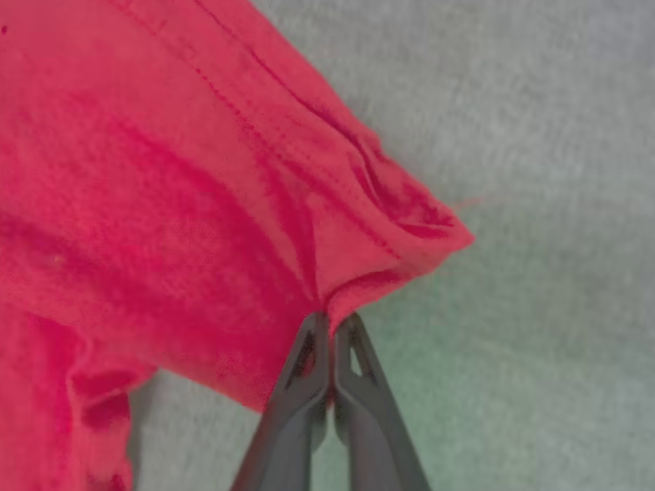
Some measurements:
Which is nearest the camera out of point (443, 28) and point (362, 144)? Answer: point (362, 144)
Taking 9.7 in as the threshold, is the garment at (38, 202) beyond it from the camera? (yes/no) Answer: no
Point (6, 230) or point (410, 92): which one is nearer the camera? Answer: point (6, 230)
Point (436, 192) is how far from the garment at (38, 202) in inches? Digits only. Answer: 4.9
What is the distance between the camera and point (642, 115) in inches? Digits only. Answer: 6.0
What depth does the camera see point (129, 466) at in inches? Digits only. Answer: 4.9
